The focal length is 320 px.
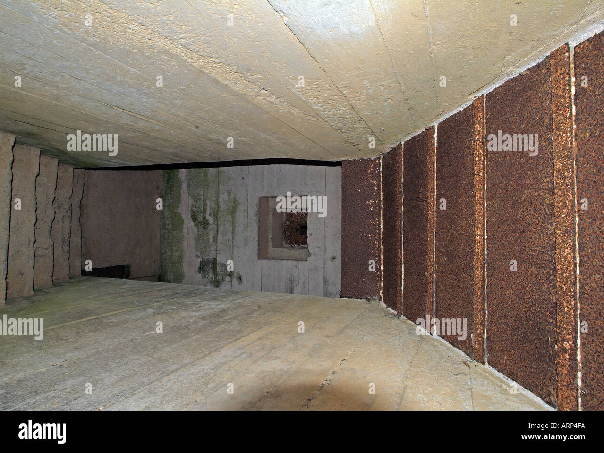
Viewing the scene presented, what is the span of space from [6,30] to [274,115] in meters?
1.51

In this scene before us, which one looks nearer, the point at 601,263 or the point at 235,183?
the point at 601,263

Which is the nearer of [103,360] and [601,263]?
[601,263]

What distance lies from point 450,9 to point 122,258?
6.43 meters

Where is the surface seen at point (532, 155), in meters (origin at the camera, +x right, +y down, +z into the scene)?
(1.13, -0.35, 1.57)

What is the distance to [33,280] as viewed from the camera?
4071 mm

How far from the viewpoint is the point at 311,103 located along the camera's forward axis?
218cm

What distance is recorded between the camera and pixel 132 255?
6310 millimetres

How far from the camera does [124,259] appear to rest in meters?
6.12

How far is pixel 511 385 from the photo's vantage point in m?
1.70

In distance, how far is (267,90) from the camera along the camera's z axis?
2006 mm

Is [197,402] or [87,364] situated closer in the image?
[197,402]

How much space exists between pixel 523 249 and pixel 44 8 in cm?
243

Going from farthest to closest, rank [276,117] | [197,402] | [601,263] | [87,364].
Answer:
[276,117] → [87,364] → [197,402] → [601,263]

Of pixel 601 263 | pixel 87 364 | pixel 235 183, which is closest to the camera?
pixel 601 263

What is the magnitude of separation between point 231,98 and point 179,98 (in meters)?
0.36

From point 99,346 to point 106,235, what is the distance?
4073 mm

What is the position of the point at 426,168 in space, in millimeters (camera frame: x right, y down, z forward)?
(1025, -476, 2649)

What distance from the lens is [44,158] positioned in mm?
4239

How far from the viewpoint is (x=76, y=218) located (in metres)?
5.04

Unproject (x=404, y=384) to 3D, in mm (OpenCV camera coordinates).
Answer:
(560, 859, 1748)

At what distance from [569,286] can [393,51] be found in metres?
1.29
